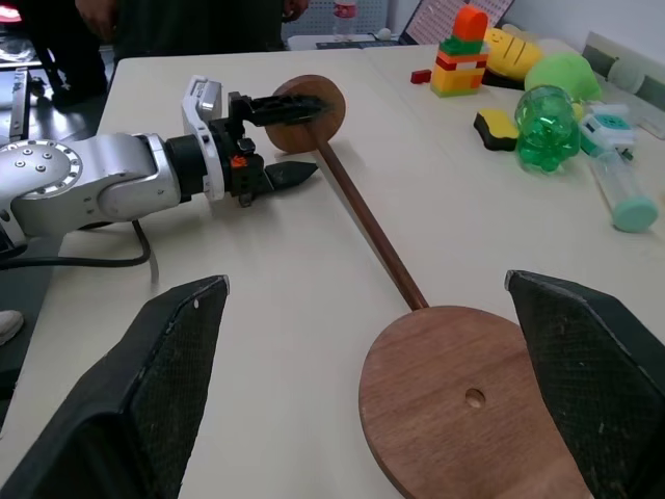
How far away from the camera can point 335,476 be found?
233 mm

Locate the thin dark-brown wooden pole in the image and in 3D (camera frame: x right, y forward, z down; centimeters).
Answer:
(369,225), at (3.7, 37.5, -2.2)

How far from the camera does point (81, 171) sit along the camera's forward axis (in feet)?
0.928

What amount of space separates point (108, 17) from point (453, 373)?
39.89 inches

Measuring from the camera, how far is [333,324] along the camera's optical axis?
306 millimetres

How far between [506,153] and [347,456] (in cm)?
41.1

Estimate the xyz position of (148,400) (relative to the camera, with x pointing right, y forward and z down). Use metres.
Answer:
(-0.027, 0.061, 0.023)

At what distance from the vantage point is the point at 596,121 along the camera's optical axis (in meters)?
0.504

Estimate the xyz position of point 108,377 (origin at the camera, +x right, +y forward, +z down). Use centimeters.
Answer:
(-3.3, 6.1, 1.9)

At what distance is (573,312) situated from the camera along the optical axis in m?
0.077

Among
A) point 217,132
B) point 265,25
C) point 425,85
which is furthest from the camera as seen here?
point 265,25

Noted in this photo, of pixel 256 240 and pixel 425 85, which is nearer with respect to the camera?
pixel 256 240

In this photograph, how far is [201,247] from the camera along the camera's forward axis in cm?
35.2

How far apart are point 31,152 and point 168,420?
28.7 cm

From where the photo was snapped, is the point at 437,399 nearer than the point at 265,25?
Yes

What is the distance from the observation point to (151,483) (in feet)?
0.203

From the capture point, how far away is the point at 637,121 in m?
0.590

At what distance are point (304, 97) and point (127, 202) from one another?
0.175 m
